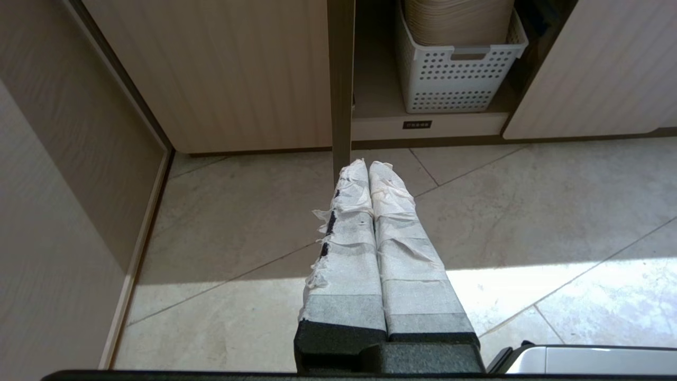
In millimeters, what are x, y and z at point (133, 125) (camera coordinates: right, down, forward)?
(-460, -155, 764)

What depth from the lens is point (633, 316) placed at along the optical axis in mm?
704

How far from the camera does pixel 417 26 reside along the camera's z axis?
0.751 meters

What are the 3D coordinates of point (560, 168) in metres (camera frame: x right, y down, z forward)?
(0.590, -0.073, 0.915)

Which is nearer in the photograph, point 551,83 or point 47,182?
point 47,182

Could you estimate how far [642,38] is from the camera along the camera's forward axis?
0.668 m

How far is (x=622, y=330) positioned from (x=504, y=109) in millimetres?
550

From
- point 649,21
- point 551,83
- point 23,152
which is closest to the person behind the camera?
point 23,152

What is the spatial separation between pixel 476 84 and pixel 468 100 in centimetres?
5.2

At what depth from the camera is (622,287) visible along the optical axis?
0.736 metres

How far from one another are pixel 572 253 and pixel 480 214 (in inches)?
8.45

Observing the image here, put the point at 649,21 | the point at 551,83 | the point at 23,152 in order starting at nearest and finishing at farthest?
the point at 23,152 → the point at 649,21 → the point at 551,83

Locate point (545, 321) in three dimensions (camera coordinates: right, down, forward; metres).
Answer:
(0.422, 0.258, 0.701)

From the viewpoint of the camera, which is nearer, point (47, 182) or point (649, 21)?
point (47, 182)

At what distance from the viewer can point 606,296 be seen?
2.383ft

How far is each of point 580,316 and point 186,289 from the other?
2.715 feet

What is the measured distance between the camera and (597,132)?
0.902 m

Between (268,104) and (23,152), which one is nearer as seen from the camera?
(23,152)

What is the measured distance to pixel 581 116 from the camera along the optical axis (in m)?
0.847

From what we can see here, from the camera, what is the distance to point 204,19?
1.905 ft

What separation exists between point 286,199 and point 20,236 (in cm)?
49.9

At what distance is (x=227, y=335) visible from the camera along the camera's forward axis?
2.259ft

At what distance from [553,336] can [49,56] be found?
1.027 meters
